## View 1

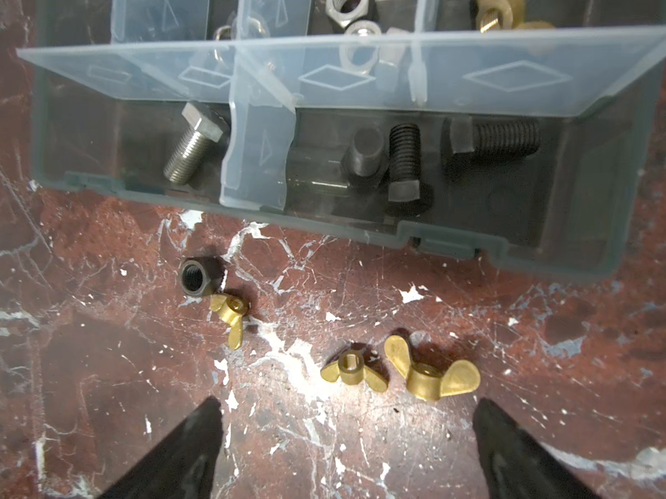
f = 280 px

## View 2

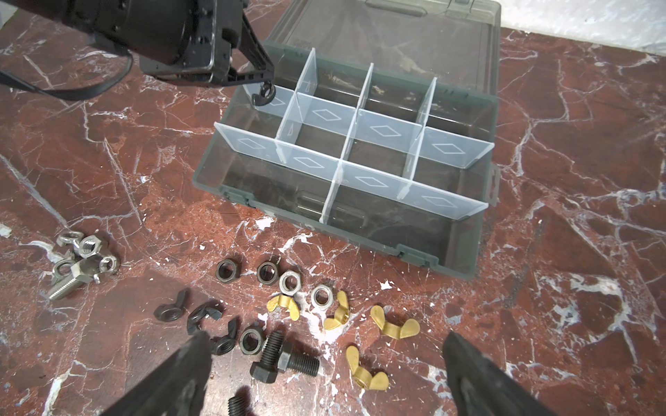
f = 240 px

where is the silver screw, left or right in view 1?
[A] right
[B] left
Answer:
B
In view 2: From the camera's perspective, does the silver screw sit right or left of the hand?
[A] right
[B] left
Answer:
B
